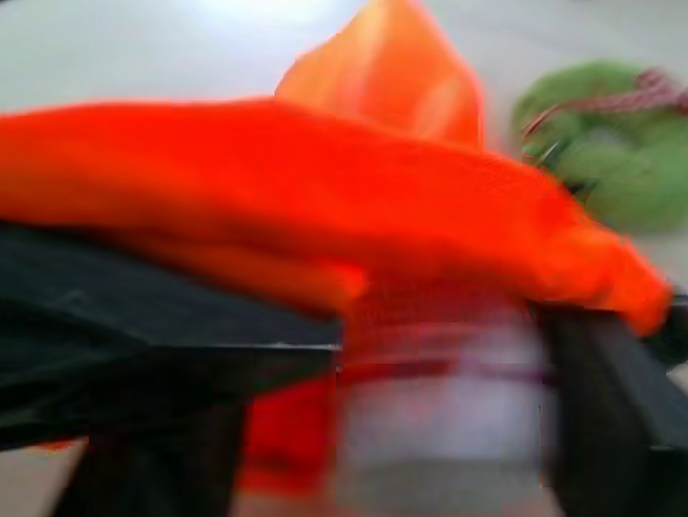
What distance is there between the white tube at (438,420) and the surface at (236,422) (millimeters)? -> 30 mm.
What distance separates the surface at (235,436) from the camera (millimeters)? -> 75 mm.
What depth does the camera see the white tube at (438,420) at (millimeters)? -> 69 mm.
what depth is the surface at (679,125) at
(Unit: millimeters) -> 168 mm.
Compute the depth of the surface at (236,422) in camera coordinates. (Unit: millimeters) -> 76 mm.
What's the z-distance of the surface at (631,192) from the camera (millimeters)? -> 156 mm.
